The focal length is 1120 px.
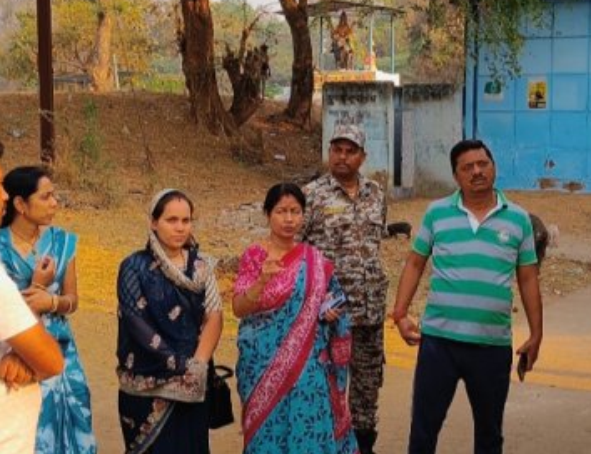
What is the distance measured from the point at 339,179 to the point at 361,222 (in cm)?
24

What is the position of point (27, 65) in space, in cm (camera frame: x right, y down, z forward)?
(-793, -477, 3304)

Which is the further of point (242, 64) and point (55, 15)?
point (55, 15)

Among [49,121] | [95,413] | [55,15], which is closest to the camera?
[95,413]

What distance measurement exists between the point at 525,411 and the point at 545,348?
1.82m

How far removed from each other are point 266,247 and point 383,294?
103 cm

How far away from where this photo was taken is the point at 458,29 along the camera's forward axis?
17.4 metres

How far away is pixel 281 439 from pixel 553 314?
579cm

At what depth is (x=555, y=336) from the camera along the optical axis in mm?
8917

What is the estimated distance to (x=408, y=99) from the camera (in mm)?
16171

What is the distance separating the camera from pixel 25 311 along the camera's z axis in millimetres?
2773

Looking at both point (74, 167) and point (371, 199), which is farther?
point (74, 167)

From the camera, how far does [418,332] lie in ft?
16.2

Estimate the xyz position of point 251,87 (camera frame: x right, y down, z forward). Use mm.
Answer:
(-732, -2309, 18466)

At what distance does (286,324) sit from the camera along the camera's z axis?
455cm

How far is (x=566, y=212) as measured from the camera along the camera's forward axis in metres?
14.8

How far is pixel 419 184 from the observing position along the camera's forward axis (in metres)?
16.3

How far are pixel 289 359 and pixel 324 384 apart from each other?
20 cm

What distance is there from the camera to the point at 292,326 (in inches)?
179

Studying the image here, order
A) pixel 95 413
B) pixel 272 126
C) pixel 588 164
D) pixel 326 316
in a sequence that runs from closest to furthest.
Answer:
pixel 326 316 < pixel 95 413 < pixel 588 164 < pixel 272 126

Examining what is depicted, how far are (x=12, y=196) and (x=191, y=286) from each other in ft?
2.51

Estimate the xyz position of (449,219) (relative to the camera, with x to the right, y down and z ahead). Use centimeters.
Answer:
(67, -3, 486)

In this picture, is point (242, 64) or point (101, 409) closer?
point (101, 409)
